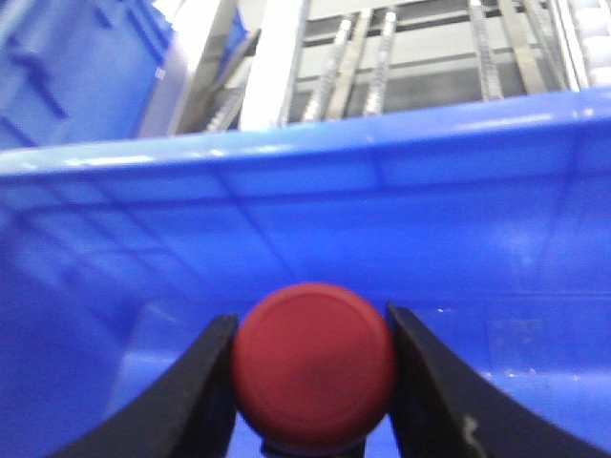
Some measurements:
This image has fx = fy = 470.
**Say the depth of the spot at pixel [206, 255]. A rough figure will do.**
11 inches

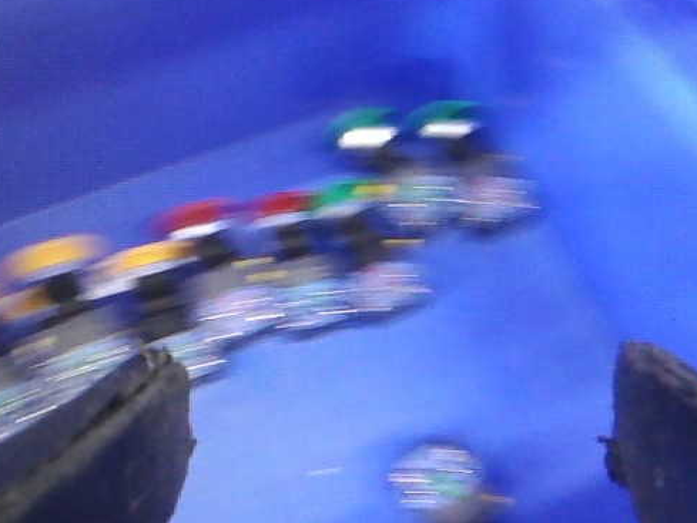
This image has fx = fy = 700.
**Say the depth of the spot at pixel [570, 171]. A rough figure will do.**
14 inches

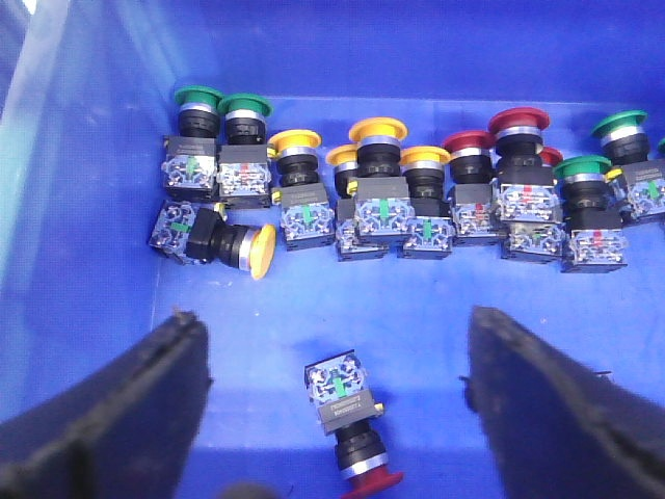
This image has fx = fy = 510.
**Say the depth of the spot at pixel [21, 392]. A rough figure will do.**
8 inches

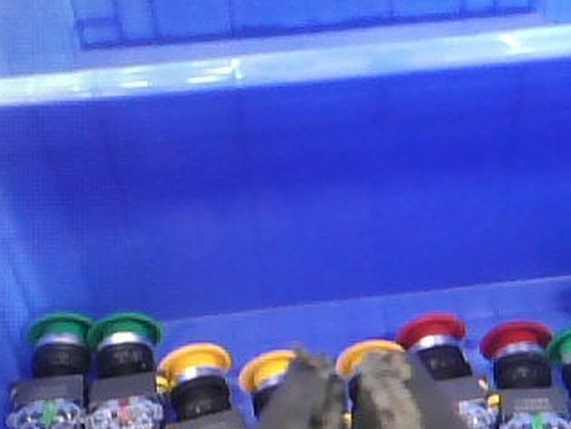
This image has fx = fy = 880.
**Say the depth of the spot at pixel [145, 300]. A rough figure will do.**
20 inches

